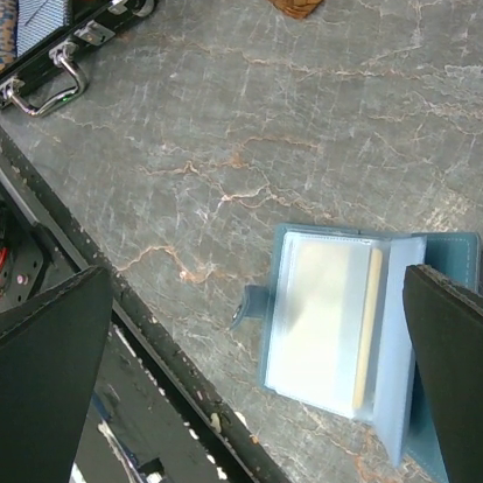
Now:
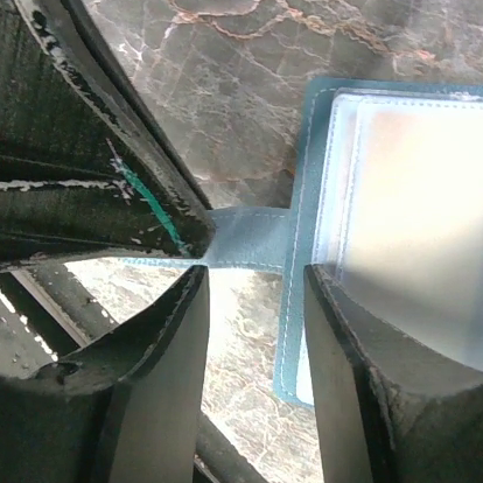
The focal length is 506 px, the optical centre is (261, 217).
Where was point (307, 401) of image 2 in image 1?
[279, 394]
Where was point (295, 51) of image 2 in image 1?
[274, 214]
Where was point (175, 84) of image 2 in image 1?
[221, 230]
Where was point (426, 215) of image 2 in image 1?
[324, 289]
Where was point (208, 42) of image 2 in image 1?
[237, 209]
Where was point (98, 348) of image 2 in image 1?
on the gripper
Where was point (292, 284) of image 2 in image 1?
[270, 328]
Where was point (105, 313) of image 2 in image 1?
[183, 353]
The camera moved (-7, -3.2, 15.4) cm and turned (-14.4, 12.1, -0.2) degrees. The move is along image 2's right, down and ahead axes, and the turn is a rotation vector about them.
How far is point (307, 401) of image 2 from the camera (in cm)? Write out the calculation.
In image 1: (279, 394)
Lens distortion: small
Corrected for the turn = (279, 394) rotated by (14.4, -12.1, 0.2) degrees = (172, 261)
Shift in y = 261 - 401 = -140 px
Pixels from centre = 261 - 217 = 44 px
Depth = (focal length * move down - pixels from centre * move ahead) / shift = (506 * (-3.2) - 44 * 15.4) / (-140) = (-1619.2 - 677.6) / (-140) = -2296.8 / (-140) = 16.4 cm
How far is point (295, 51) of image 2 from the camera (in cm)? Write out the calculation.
In image 1: (274, 214)
Lens distortion: small
Corrected for the turn = (274, 214) rotated by (14.4, -12.1, 0.2) degrees = (164, 82)
Shift in x = 164 - 295 = -131 px
Pixels from centre = 164 - 261 = -97 px
Depth = (focal length * move right - pixels from centre * move ahead) / shift = (506 * (-7) - (-97) * 15.4) / (-131) = (-3542 - (-1493.8)) / (-131) = -2048.2 / (-131) = 15.6 cm
